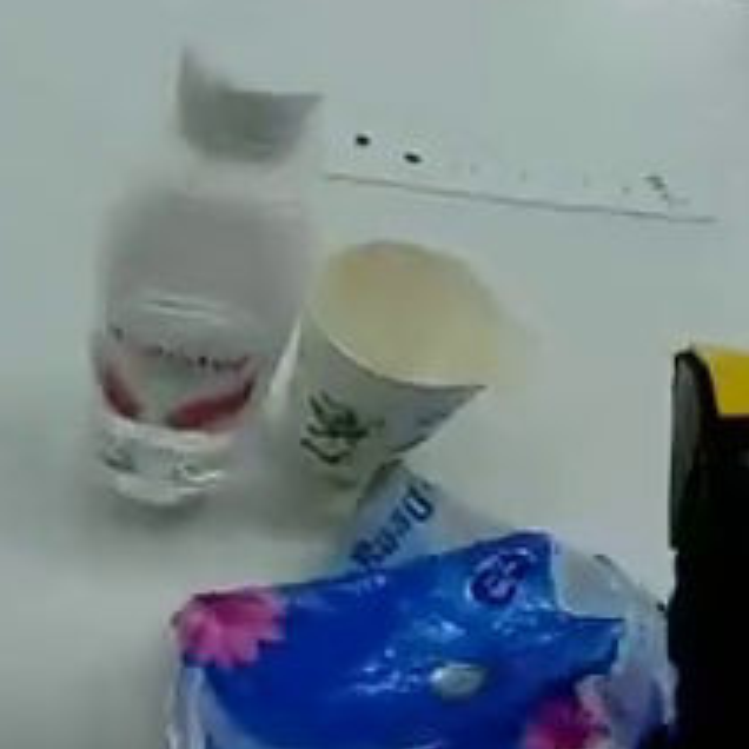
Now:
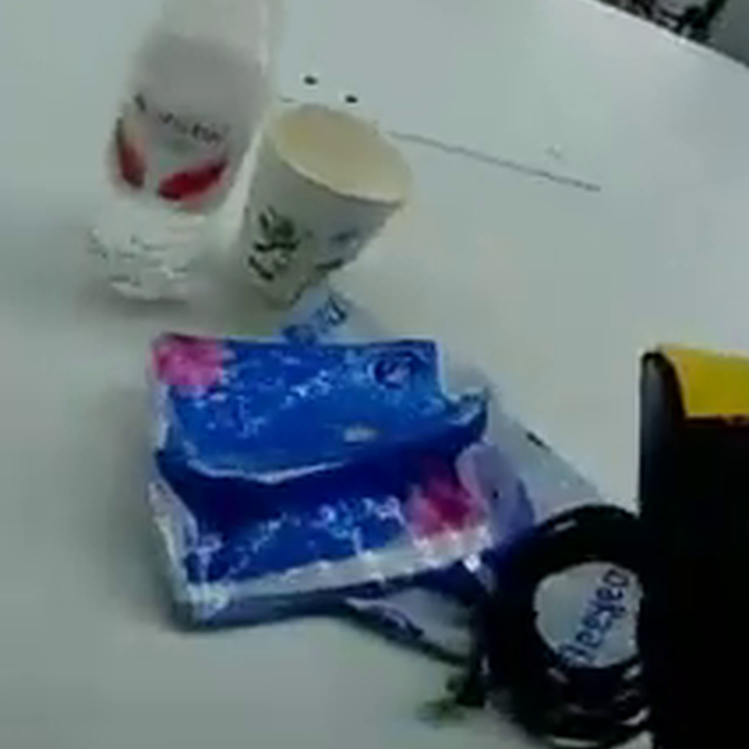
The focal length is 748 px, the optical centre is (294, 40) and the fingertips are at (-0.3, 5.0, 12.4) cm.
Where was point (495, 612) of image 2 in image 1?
out of view
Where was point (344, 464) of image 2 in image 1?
[437, 743]
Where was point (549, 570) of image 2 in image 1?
out of view
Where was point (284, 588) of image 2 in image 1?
out of view
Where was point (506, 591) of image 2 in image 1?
out of view
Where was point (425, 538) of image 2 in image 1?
out of view
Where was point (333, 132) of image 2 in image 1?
[399, 283]
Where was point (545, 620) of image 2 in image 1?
out of view
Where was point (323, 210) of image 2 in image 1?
[393, 399]
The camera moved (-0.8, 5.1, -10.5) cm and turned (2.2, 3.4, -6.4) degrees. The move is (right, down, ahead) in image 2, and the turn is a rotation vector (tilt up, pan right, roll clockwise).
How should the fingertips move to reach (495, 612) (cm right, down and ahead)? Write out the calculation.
In image 1: out of view, so can't triangulate
Estimated depth ≈ 20.4 cm
Right of the camera ≈ 7.3 cm
Down from the camera ≈ 20.7 cm
Offset = (right, down, depth) − fingertips = (7.3, 20.7, 20.4) − (-0.3, 5.0, 12.4) = (7.6, 15.7, 8.0) cm
Would closing now pinch that exact spot? no
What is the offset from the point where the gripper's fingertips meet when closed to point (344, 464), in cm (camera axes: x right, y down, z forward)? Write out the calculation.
In image 1: (437, 743)
Lens distortion: too large to triangulate
Estimated depth ≈ 23.1 cm
Right of the camera ≈ 1.7 cm
Down from the camera ≈ 14.9 cm
Offset = (right, down, depth) − fingertips = (1.7, 14.9, 23.1) − (-0.3, 5.0, 12.4) = (2.0, 9.9, 10.7) cm
Would closing now pinch that exact spot? no
